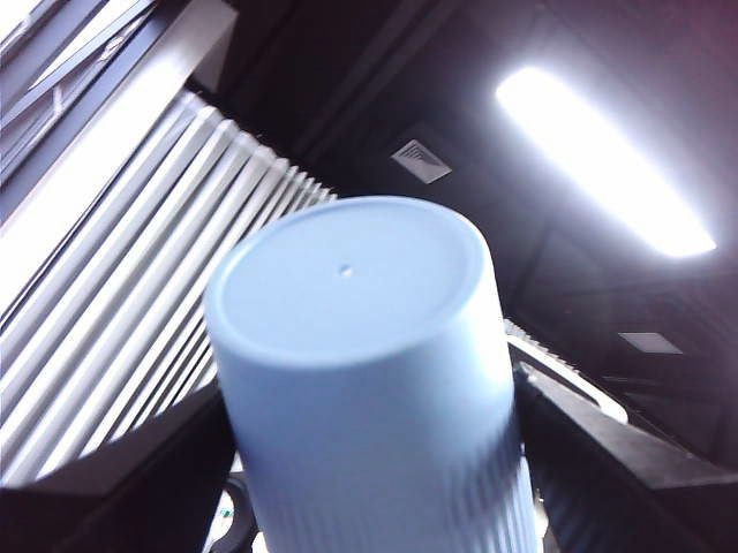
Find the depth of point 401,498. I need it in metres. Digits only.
0.094
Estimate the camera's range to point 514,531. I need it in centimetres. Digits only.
10.7
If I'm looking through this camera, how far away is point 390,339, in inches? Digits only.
3.4
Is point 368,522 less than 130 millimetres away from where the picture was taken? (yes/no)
Yes.
